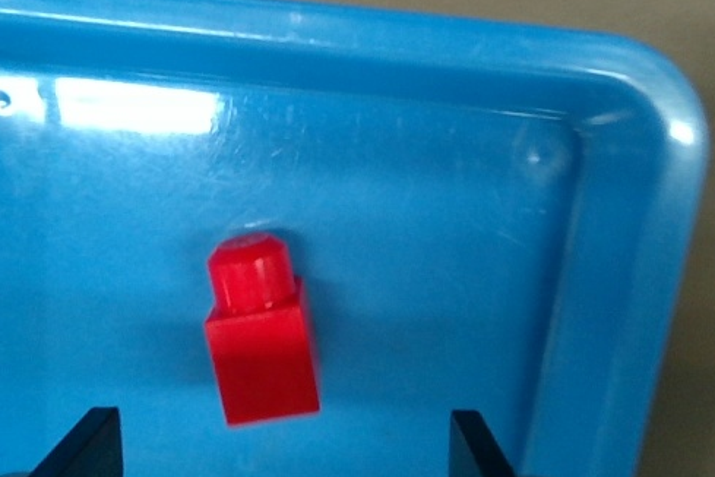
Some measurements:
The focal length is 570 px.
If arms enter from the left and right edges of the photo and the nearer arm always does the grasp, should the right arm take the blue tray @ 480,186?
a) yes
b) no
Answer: a
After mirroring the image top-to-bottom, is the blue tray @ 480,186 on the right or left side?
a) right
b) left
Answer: a
